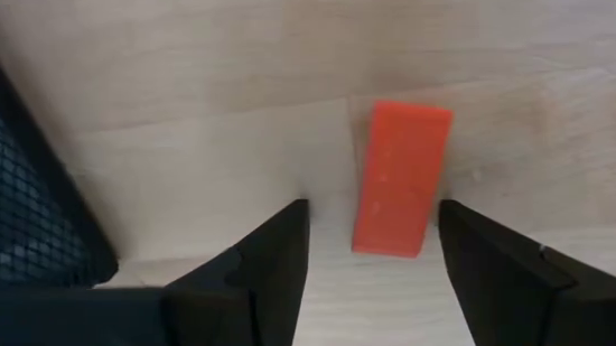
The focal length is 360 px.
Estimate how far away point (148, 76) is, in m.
0.083
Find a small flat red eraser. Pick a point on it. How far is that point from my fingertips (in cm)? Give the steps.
Where the fingertips would meet: pixel (372, 213), depth ≈ 10.9 cm
Small flat red eraser: pixel (401, 176), depth ≈ 8.8 cm
Ahead = object depth - fingertip depth = 8.8 - 10.9 = -2.1 cm
Right of the fingertips ≈ 0.5 cm
Down from the fingertips ≈ -1.2 cm
Total distance = √(ahead² + right² + down²) = √((-2.1)² + 0.5² + (-1.2)²) = 2.5 cm
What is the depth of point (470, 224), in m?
0.086
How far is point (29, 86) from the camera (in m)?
0.086
